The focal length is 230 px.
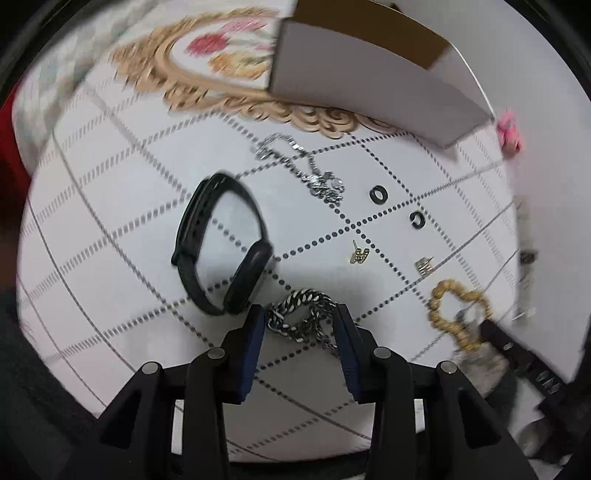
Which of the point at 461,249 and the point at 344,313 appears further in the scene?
the point at 461,249

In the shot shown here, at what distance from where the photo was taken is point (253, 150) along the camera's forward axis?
137mm

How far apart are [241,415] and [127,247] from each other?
0.434ft

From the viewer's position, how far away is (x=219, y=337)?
122 mm

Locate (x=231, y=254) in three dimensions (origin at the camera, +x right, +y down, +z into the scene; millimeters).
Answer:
(-38, 2, 128)

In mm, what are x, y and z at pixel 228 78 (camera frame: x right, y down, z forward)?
(-57, -141, 139)

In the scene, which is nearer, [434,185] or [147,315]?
[147,315]

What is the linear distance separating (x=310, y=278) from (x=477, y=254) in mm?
175

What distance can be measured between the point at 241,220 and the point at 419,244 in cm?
13.0

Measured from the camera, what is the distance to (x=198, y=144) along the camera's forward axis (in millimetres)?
130

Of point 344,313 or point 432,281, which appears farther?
point 432,281

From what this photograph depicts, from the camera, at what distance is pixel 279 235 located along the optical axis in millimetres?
135

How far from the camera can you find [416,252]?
15.5 cm

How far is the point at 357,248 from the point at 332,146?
7.5cm

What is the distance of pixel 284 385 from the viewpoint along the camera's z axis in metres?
0.126

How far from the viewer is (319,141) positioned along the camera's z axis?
147 mm

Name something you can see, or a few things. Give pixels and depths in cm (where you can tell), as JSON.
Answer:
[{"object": "white dotted cloth", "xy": [129, 207], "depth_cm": 11.6}, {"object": "thin silver necklace", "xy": [307, 166]}, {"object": "black wristband", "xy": [222, 244], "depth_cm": 12.8}, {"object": "heavy silver chain bracelet", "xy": [307, 295]}]

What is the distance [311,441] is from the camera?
0.125 m
